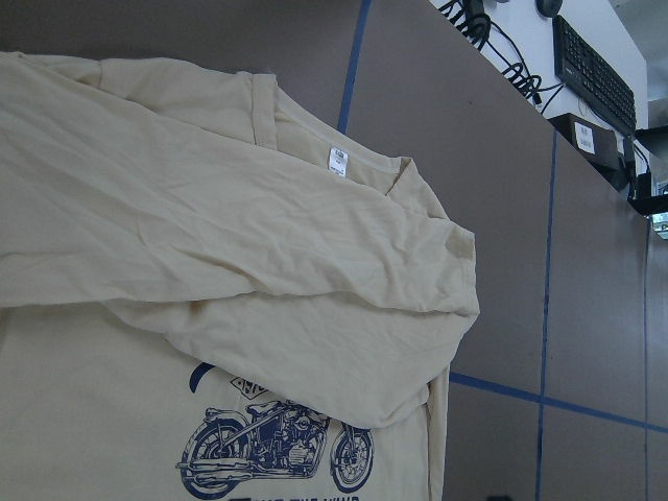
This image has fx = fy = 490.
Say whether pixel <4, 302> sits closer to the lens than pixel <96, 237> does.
Yes
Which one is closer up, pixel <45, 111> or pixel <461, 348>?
Of pixel <461, 348> and pixel <45, 111>, the one nearer the lens is pixel <45, 111>.
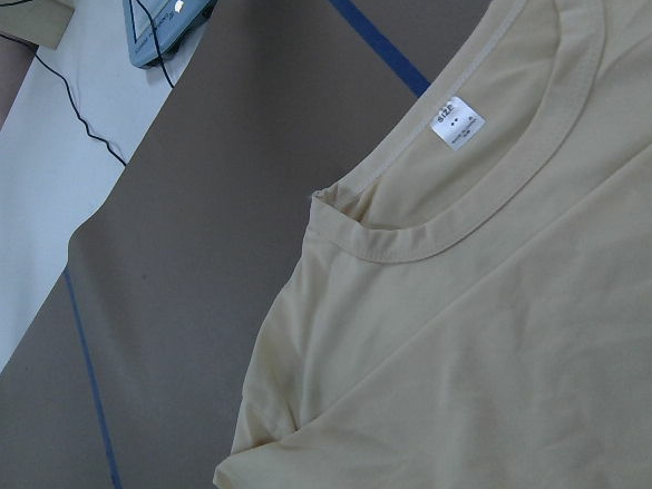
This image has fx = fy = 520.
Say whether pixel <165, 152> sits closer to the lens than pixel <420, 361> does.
No
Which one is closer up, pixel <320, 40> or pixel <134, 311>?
Of pixel <134, 311> and pixel <320, 40>, the one nearer the lens is pixel <320, 40>.
